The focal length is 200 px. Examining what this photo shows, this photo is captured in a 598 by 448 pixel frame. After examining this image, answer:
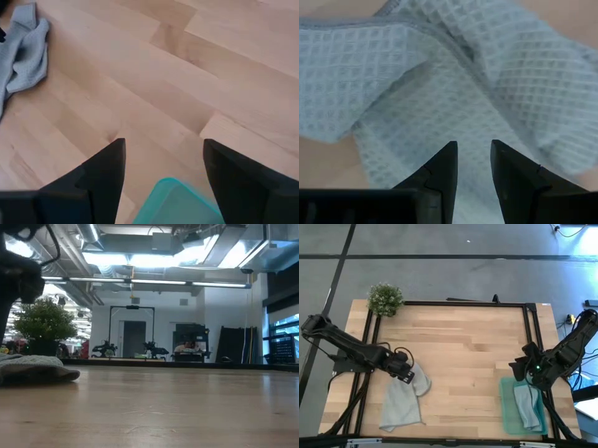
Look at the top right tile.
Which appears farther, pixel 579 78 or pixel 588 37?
pixel 588 37

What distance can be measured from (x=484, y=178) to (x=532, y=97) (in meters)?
0.069

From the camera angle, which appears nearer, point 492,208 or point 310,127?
point 310,127

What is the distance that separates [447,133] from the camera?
0.140 metres

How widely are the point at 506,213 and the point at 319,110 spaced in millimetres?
106

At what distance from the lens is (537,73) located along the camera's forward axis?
0.138 meters

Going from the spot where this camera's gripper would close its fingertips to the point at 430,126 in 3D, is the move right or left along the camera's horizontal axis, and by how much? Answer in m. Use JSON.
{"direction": "left", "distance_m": 0.024}

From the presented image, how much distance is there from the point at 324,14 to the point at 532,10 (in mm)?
135

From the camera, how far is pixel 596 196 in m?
0.035

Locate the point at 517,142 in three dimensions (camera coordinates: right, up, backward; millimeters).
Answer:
(49, -22, -143)

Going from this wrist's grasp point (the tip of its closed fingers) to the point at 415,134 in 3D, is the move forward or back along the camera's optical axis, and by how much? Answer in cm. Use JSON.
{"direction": "forward", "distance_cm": 2.6}

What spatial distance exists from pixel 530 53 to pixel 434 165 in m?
0.103

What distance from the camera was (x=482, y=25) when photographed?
0.120 meters

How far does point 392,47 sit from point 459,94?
5.1cm

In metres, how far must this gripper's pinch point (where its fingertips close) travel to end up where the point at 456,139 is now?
0.033

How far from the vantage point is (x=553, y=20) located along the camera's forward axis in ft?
0.488

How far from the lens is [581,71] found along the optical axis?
137 millimetres

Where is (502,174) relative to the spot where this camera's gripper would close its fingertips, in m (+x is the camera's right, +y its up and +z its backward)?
(0.010, -0.004, 0.030)

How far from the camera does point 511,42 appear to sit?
12.8 cm

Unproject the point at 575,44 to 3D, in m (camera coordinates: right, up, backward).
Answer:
(0.091, 0.048, -0.142)

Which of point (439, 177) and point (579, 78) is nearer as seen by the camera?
point (439, 177)

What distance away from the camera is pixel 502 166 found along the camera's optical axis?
3.12 inches

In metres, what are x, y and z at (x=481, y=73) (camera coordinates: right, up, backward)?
(0.022, 0.025, -0.132)

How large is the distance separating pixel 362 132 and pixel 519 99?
110mm

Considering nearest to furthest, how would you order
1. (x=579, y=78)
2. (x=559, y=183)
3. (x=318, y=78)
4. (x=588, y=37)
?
1. (x=559, y=183)
2. (x=318, y=78)
3. (x=579, y=78)
4. (x=588, y=37)

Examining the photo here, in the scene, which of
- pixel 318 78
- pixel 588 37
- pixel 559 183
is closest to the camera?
pixel 559 183

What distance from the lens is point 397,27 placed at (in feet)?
0.357
